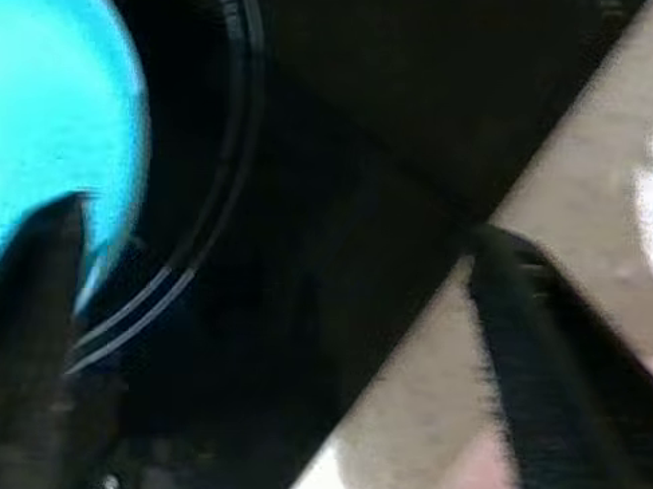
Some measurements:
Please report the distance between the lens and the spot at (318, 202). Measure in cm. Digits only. 25.8
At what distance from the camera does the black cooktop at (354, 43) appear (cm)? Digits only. 26.2
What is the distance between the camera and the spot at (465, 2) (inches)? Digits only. 10.6
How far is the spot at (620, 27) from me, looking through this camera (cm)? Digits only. 27.6
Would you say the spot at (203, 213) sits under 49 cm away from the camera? Yes
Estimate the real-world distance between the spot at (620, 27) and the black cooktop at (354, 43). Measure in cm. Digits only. 8.0
